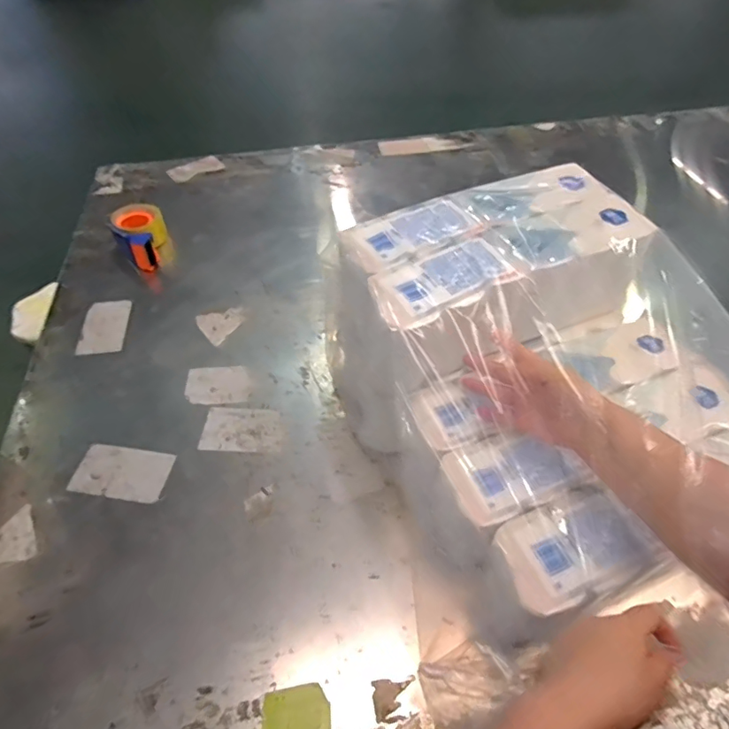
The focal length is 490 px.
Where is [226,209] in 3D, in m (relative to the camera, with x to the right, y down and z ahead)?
(-0.301, -0.338, 1.077)

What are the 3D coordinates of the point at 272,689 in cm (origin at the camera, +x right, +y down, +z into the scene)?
(-9.7, 34.5, 52.5)

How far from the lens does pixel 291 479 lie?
0.679 metres

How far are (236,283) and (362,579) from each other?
60.0 cm

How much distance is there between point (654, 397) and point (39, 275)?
7.117 ft

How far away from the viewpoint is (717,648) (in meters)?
0.541

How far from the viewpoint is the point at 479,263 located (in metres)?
0.563

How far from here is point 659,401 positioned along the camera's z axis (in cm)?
59.8

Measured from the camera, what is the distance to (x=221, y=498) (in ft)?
2.176

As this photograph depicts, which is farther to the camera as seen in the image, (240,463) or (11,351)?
(11,351)

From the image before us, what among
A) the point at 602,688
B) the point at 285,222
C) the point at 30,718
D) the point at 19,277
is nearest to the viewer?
the point at 602,688

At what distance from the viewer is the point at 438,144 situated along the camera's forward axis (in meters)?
1.277

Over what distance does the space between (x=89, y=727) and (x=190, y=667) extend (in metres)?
0.106

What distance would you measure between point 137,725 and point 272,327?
566mm

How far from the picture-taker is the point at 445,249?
57.0 cm

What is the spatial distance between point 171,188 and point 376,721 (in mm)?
1083

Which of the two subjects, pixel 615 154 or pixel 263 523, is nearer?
pixel 263 523

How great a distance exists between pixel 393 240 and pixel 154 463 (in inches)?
17.77

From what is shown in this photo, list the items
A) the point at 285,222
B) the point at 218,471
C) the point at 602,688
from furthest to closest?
the point at 285,222
the point at 218,471
the point at 602,688

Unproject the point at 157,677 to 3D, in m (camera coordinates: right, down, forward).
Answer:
(-0.225, 0.340, 0.537)

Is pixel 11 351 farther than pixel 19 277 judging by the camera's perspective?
No

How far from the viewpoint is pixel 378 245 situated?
59.0 cm

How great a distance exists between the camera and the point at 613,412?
46.8 cm
